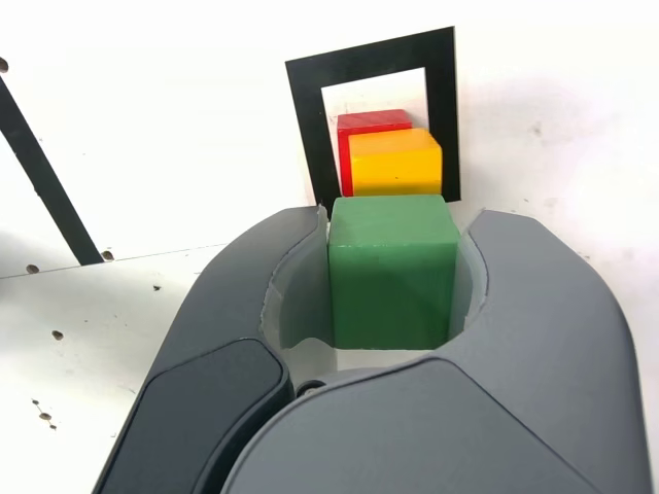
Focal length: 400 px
Q: From the camera, how far is pixel (67, 189)? Roughly is fine.
A: 28 centimetres.
Q: How far does the camera sit from pixel (344, 64)? Roughly is fine.
A: 23 centimetres.
Q: Pixel (613, 104) and pixel (192, 62): distance? Roughly is fine.
A: 25 centimetres.
